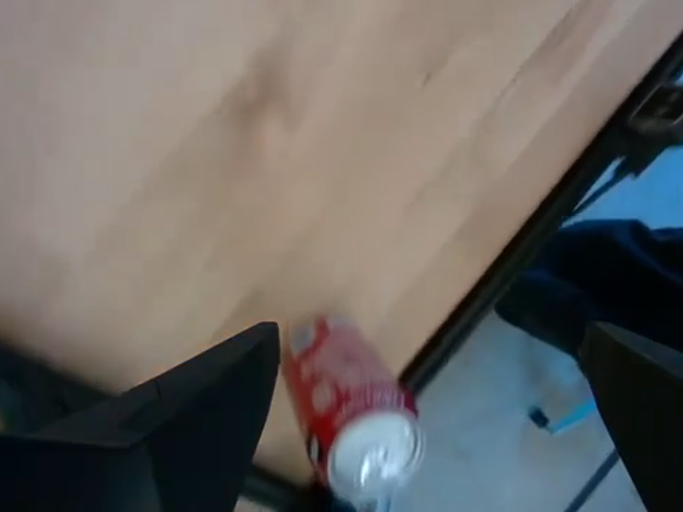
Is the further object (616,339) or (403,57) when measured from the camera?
(403,57)

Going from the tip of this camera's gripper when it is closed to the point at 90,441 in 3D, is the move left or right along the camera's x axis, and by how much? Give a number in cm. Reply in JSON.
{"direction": "left", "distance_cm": 5.1}

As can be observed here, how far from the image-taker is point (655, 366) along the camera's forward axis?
2.93 inches

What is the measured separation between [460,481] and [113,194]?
1.641m

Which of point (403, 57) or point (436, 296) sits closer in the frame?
point (403, 57)

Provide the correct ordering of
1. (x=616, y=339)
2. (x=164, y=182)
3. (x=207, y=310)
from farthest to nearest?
(x=207, y=310)
(x=164, y=182)
(x=616, y=339)

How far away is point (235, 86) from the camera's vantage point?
292 mm

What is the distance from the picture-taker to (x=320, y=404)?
0.267 meters

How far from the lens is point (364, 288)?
1.173ft

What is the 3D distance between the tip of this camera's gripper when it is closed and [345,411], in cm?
15.6

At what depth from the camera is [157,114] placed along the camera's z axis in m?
0.285

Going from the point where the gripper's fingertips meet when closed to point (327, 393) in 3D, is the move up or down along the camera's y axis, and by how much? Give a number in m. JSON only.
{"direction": "down", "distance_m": 0.059}

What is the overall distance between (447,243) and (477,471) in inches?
59.42

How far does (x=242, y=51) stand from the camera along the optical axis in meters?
0.288

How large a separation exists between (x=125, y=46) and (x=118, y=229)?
4.20 inches

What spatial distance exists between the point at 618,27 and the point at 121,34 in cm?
36.7

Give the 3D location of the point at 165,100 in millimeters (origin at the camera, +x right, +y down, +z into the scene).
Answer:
(-104, -93, 284)

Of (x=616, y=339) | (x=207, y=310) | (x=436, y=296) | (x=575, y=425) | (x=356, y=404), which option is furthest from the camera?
(x=575, y=425)

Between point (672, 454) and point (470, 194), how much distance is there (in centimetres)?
30.6

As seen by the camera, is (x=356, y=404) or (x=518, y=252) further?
(x=518, y=252)

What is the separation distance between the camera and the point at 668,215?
1570 millimetres

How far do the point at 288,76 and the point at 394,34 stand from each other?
79mm

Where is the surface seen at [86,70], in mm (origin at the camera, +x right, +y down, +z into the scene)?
(-141, -103, 269)

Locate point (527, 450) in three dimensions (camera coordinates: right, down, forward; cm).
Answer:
(69.2, 72.5, 164.4)

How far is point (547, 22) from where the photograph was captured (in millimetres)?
339

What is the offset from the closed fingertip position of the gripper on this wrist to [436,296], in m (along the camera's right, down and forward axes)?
(0.059, 0.014, 0.272)

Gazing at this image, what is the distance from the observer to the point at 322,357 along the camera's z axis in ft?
0.980
